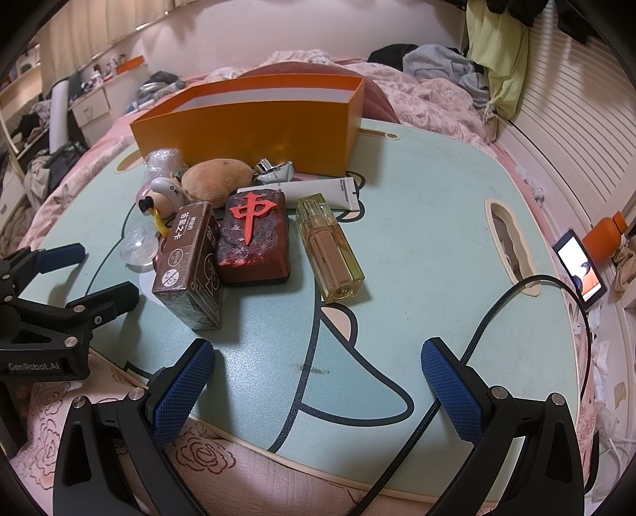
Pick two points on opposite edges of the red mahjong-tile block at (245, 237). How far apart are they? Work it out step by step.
Real size ~ 3.7 cm
Opposite edges: (218, 239), (288, 235)
Apparent size = sqrt((288 - 218)**2 + (239 - 235)**2) = 70 px
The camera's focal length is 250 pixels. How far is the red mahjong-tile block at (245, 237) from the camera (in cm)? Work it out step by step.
Distance from the camera = focal length * real size / apparent size = 250 * 3.7 / 70 = 13.2 cm
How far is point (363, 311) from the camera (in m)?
0.126
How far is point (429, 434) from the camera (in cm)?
8.7
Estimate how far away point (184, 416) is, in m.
0.072
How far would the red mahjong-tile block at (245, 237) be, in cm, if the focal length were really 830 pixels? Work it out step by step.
Distance from the camera = focal length * real size / apparent size = 830 * 3.7 / 70 = 43.9 cm
